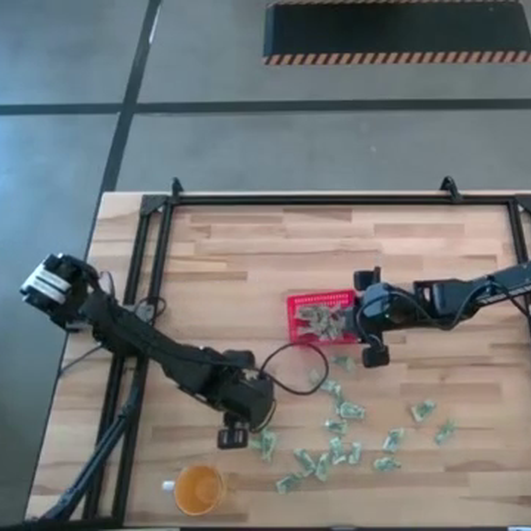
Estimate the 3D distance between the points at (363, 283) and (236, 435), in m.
0.366
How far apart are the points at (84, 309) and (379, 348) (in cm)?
51.7
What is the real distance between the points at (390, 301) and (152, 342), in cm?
37.9
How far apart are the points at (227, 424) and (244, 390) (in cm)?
14.6
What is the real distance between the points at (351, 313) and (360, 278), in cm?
8.8
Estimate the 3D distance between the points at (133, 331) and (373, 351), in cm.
43.2
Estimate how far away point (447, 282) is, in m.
0.803
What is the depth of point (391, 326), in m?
0.873
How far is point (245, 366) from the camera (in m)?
0.923
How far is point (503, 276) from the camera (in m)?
0.737
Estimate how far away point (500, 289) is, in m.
0.733
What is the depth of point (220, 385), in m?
0.772
